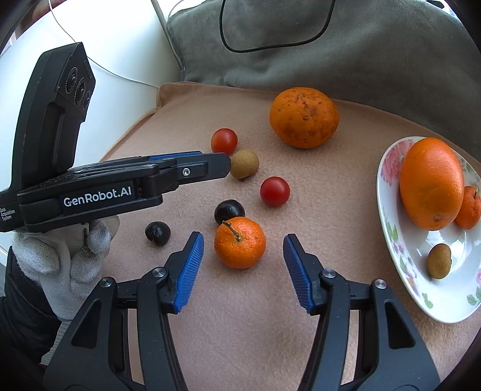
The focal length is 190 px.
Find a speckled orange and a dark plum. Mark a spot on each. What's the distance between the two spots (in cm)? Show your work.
Speckled orange: pixel (304, 117), depth: about 15.5 cm
Dark plum: pixel (229, 210), depth: about 14.5 cm
Offset in the image plane: about 10.6 cm
Depth offset = 15.5 - 14.5 = 1.0 cm
Total distance = sqrt(offset in the image plane^2 + depth offset^2) = sqrt(10.6^2 + 1.0^2) = 10.6 cm
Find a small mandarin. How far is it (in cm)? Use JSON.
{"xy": [240, 242], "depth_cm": 11.5}
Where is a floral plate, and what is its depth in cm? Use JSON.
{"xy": [391, 241], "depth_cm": 8.4}
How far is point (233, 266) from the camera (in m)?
0.120
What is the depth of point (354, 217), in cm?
12.9
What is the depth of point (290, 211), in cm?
14.9
